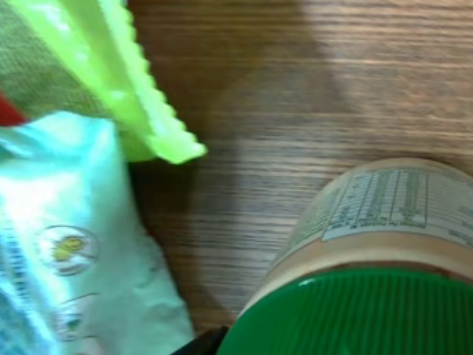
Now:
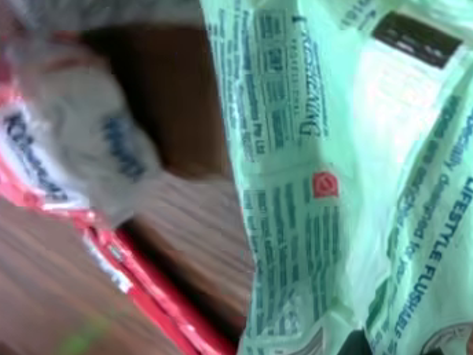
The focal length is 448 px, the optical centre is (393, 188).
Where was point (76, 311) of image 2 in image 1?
out of view
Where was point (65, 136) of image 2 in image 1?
out of view
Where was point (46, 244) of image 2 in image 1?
out of view
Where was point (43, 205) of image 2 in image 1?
out of view
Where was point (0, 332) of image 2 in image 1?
out of view
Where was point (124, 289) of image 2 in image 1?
out of view
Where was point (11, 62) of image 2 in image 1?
out of view
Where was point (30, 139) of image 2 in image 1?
out of view
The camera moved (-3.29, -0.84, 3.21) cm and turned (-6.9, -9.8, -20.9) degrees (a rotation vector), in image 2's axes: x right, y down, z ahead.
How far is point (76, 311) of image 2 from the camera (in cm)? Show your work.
Same point in image 1: out of view, so can't triangulate
Estimated depth ~ 22.9 cm
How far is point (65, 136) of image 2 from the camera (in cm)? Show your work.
Same point in image 1: out of view, so can't triangulate
Estimated depth ~ 12.7 cm
